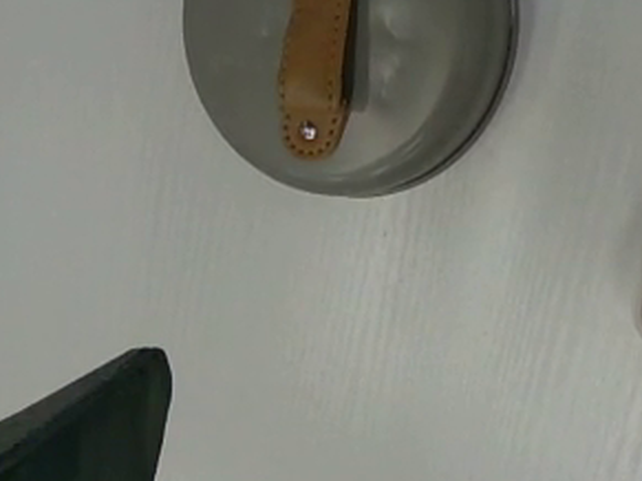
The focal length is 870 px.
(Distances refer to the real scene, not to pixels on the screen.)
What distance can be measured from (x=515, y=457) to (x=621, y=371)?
0.048 m

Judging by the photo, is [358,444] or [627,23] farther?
[358,444]

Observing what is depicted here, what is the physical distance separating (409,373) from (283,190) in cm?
7.7

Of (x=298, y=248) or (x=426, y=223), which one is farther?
(x=298, y=248)

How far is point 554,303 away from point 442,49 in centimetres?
8.7

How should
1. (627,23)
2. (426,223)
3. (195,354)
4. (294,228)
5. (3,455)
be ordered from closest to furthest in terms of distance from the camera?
(3,455) < (627,23) < (426,223) < (294,228) < (195,354)

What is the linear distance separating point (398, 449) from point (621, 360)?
8.6 cm

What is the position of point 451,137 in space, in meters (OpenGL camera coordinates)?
(0.039, 0.031, -0.258)

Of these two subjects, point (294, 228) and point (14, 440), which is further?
point (294, 228)

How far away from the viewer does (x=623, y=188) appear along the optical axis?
9.92 inches

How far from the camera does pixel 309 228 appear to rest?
30.3cm

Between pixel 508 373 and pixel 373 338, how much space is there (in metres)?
0.049

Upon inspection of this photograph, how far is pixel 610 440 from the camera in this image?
0.267 m

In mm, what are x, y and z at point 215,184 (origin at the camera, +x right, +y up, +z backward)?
(-37, 20, -317)

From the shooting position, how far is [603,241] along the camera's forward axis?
257 mm

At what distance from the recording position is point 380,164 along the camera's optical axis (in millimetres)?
263

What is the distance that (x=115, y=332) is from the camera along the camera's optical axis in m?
0.350

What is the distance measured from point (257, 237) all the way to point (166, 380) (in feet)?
0.528

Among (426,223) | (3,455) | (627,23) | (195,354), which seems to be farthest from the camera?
(195,354)

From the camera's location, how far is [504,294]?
0.902 feet

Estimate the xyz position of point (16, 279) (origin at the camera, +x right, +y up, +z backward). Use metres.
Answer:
(-0.124, -0.016, -0.369)

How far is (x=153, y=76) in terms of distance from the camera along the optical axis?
321mm

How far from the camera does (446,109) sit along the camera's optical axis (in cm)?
25.1
